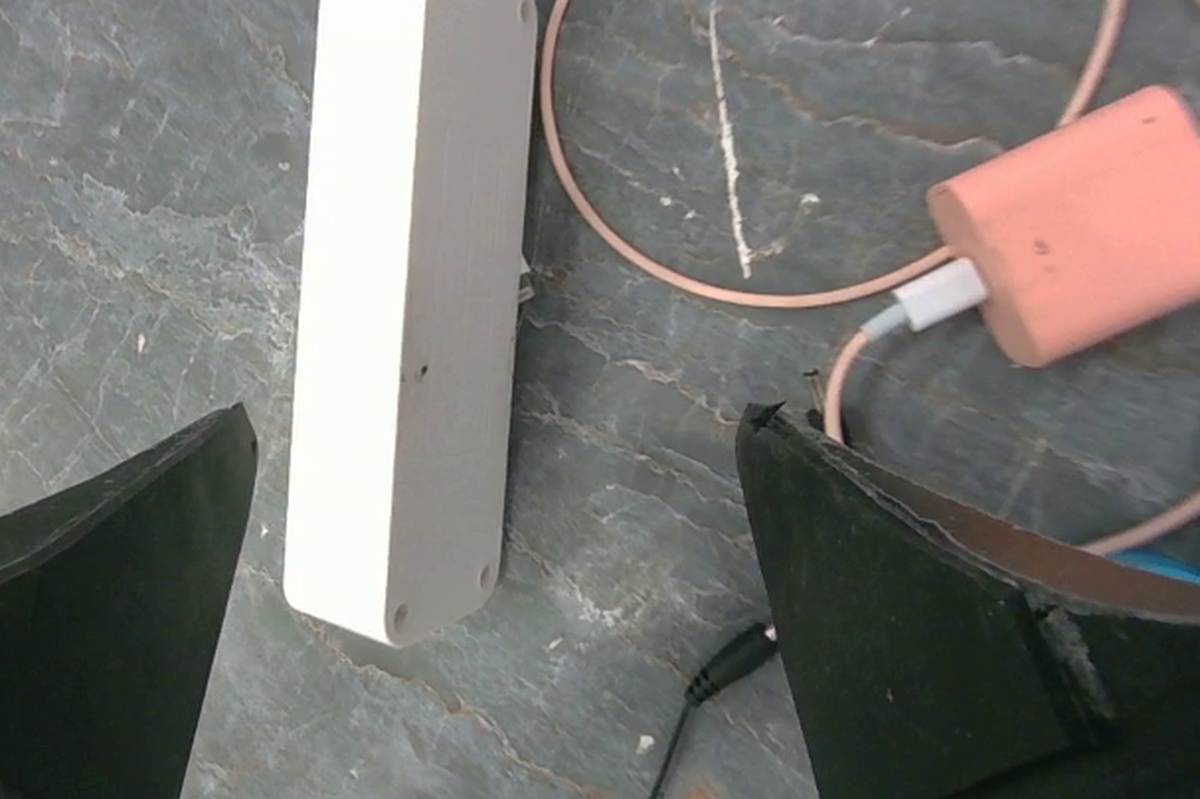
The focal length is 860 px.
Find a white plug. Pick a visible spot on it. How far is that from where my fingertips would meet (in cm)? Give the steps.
Where the fingertips would meet: at (494, 425), depth ≈ 15.0 cm
White plug: at (429, 10), depth ≈ 18.0 cm
Ahead = object depth − fingertip depth = 18.0 − 15.0 = 3.0 cm
Right of the fingertips ≈ -1.4 cm
Down from the fingertips ≈ -8.4 cm
Distance = √(ahead² + right² + down²) = √(3.0² + (-1.4)² + (-8.4)²) = 9.0 cm
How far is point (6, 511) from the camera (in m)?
0.290
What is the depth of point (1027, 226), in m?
0.166
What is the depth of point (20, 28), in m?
0.291
